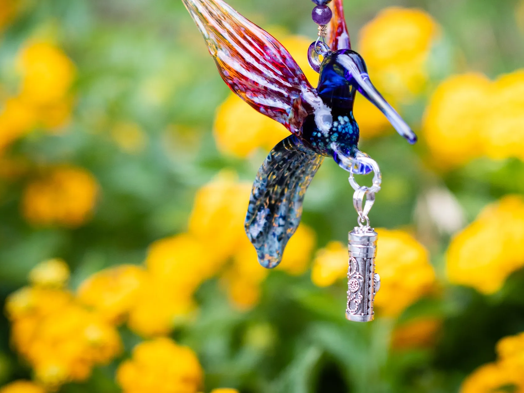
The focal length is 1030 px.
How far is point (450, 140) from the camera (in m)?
0.423
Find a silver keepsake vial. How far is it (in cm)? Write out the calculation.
Pixel: (362, 274)
Endpoints: (360, 320), (363, 227)
Apparent size = sqrt((363 - 360)**2 + (320 - 227)**2) = 93 px
True size ~ 2.6 cm
Distance = focal length * true size / apparent size = 1030 * 2.6 / 93 = 28.8 cm
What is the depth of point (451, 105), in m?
0.429
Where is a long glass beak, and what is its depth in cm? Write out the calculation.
Pixel: (375, 97)
Endpoints: (339, 55), (414, 142)
Apparent size = sqrt((414 - 339)**2 + (142 - 55)**2) = 115 px
True size ~ 3.0 cm
Distance = focal length * true size / apparent size = 1030 * 3.0 / 115 = 26.9 cm
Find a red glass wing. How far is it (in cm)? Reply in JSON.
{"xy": [247, 54], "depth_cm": 28.5}
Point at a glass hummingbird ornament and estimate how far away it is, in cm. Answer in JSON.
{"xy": [287, 104], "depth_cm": 28.8}
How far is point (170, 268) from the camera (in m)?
0.402
